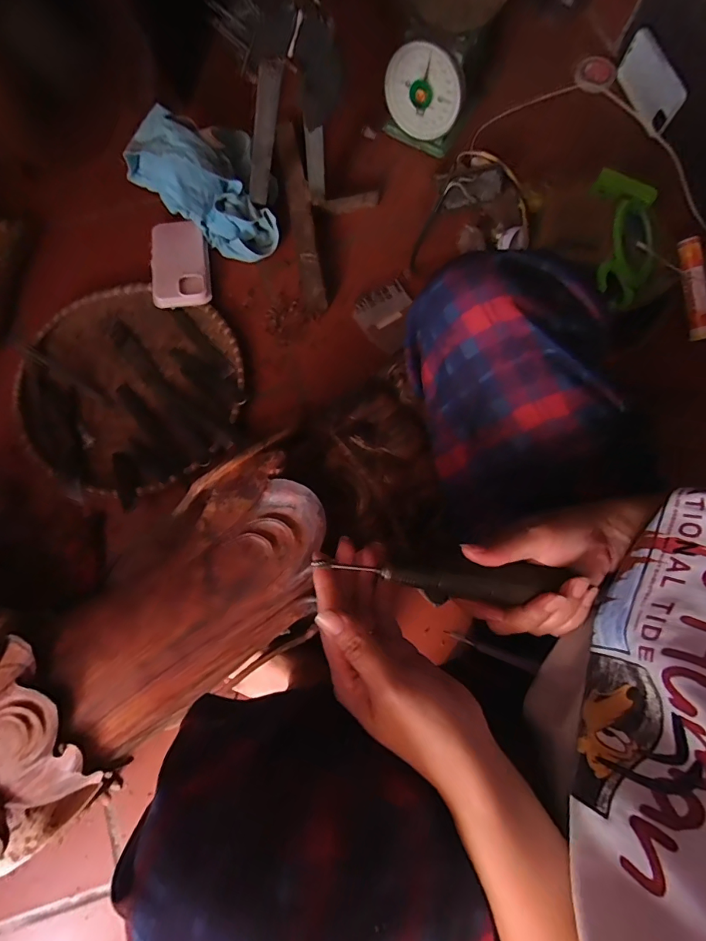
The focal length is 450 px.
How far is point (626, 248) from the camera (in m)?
0.654
